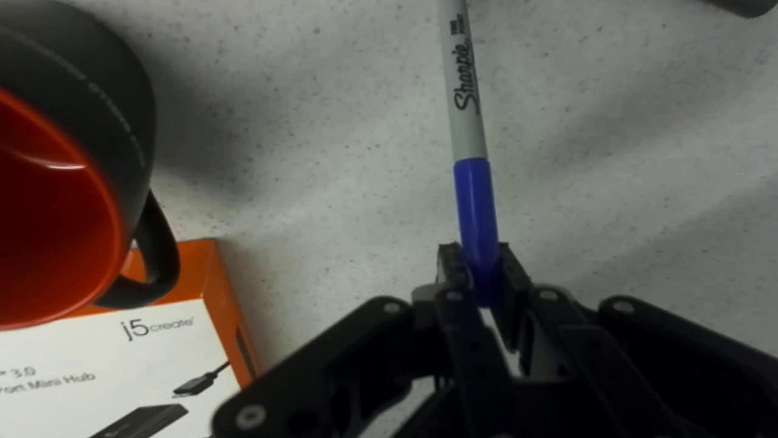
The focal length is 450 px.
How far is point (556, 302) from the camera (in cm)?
12.5
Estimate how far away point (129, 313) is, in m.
0.198
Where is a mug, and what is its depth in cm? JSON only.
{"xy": [79, 204], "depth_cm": 17.7}
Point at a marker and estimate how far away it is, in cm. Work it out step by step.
Location: (468, 139)
Edges: (453, 154), (486, 150)
Apparent size = sqrt((486 - 453)^2 + (154 - 150)^2) = 33 px
Physical size: about 1.2 cm
Distance from the camera = focal length * physical size / apparent size = 450 * 1.2 / 33 = 16.4 cm
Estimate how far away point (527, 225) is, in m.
0.271
